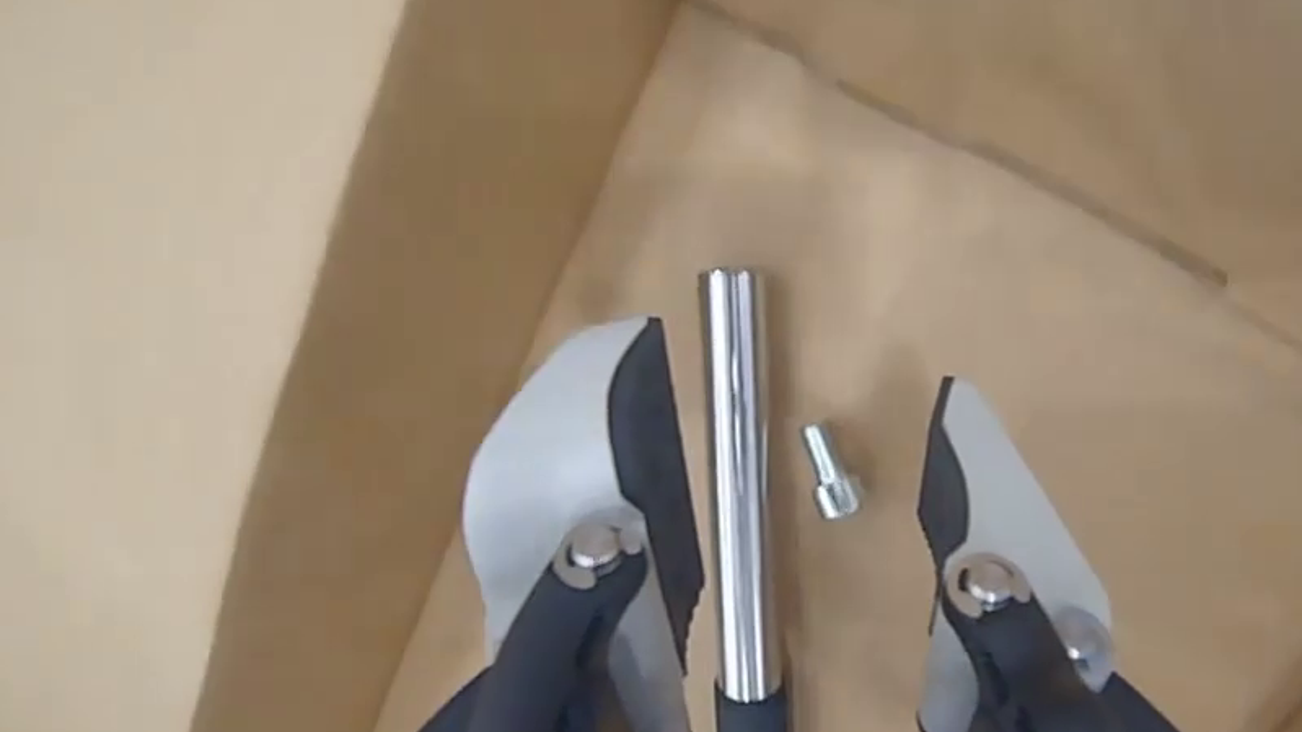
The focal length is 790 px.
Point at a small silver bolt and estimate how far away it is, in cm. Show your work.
Location: (838, 496)
Opposite edges: (824, 425), (842, 517)
Apparent size = √((842 - 824)² + (517 - 425)²) = 94 px
True size ≈ 2.1 cm
Depth = focal length · true size / apparent size = 790 · 2.1 / 94 = 17.6 cm
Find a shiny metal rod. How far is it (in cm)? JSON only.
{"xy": [737, 406], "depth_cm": 17.6}
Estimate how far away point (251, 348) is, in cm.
13.3
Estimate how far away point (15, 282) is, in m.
0.16
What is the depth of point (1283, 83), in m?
0.11
